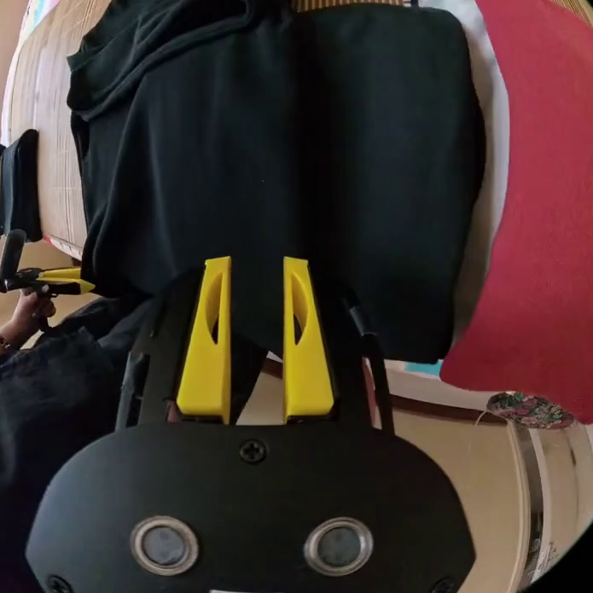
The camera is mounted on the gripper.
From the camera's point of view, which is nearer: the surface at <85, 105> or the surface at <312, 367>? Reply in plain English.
The surface at <312, 367>, by the look of it.
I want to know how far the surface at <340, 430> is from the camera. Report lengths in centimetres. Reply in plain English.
I'd say 5.4 centimetres.
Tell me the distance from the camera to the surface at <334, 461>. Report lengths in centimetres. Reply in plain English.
4.8 centimetres or so.
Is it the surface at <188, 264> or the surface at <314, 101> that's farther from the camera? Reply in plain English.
The surface at <188, 264>, by depth.
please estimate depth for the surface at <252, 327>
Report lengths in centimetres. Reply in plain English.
The camera is 30.4 centimetres from the surface at <252, 327>.
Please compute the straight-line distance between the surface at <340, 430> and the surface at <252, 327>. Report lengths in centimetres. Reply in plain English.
approx 25.9 centimetres
